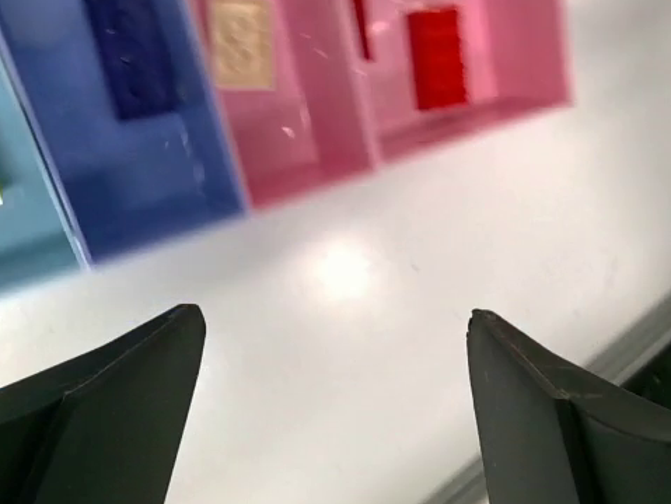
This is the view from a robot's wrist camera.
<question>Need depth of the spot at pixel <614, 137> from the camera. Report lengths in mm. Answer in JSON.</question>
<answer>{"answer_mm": 474}</answer>
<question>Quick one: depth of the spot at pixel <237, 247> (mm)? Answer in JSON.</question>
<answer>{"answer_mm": 340}</answer>
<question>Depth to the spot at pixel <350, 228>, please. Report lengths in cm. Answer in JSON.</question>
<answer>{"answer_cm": 37.3}</answer>
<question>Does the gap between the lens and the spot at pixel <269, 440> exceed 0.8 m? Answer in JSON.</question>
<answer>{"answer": false}</answer>
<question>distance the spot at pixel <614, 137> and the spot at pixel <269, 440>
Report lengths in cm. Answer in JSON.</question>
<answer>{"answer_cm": 38.2}</answer>
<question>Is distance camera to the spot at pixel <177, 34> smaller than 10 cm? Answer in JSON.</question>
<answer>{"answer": false}</answer>
